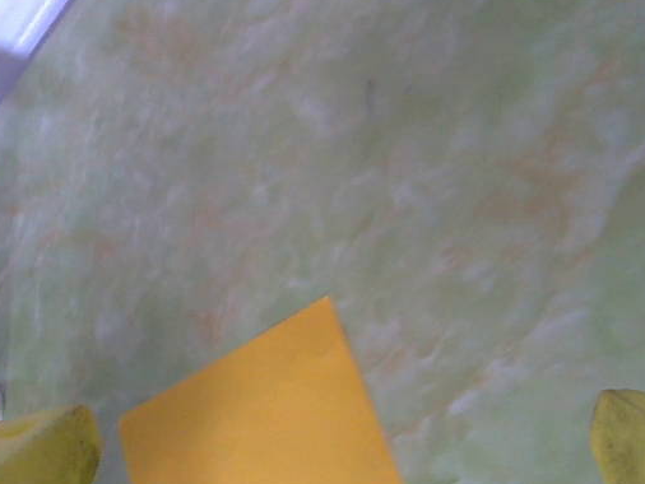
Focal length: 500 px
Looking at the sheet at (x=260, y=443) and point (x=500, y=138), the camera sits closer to point (x=500, y=138).
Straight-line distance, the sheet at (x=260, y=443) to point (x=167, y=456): 8 cm.
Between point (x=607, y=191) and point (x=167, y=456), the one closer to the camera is point (x=607, y=191).
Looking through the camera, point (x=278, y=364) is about 28 cm away.
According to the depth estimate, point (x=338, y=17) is 28 cm from the camera.
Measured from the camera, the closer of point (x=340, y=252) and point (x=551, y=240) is point (x=551, y=240).
